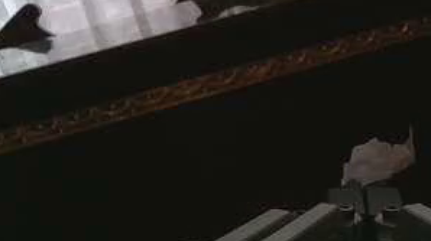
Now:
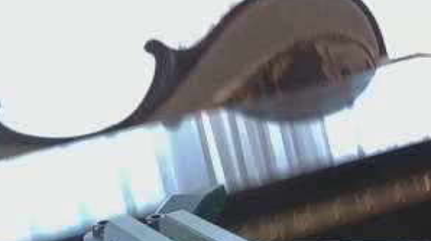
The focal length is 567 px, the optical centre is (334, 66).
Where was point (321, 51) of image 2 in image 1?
out of view
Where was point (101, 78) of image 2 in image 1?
out of view
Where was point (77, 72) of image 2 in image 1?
out of view
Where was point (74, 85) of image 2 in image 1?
out of view
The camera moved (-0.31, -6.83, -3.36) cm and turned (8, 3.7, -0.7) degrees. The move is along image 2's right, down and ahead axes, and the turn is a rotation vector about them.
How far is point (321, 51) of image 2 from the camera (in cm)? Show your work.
Same point in image 1: out of view, so can't triangulate
Estimated depth ≈ 170.5 cm
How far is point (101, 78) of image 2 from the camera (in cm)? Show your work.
Same point in image 1: out of view, so can't triangulate
Estimated depth ≈ 200.7 cm
